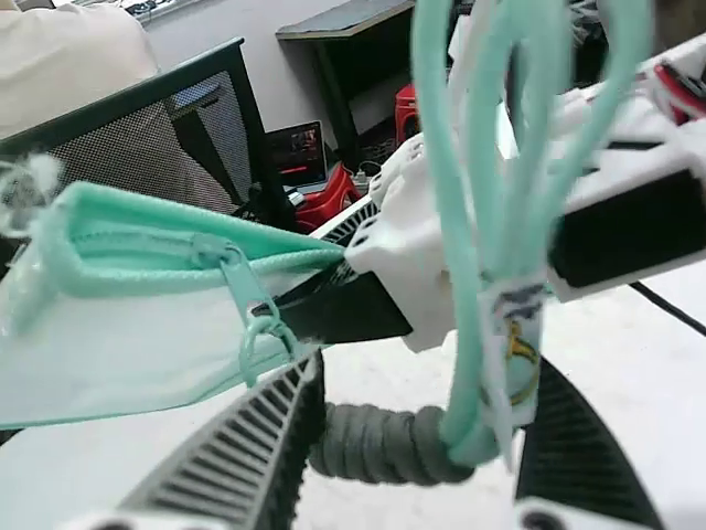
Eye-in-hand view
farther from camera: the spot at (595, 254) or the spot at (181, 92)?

The spot at (181, 92)

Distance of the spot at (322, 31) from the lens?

199.3 cm

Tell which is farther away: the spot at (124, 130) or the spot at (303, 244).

The spot at (124, 130)

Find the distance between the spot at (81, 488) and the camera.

43.1 cm

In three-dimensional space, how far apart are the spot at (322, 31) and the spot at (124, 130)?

147.7 cm

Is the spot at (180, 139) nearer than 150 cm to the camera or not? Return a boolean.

True

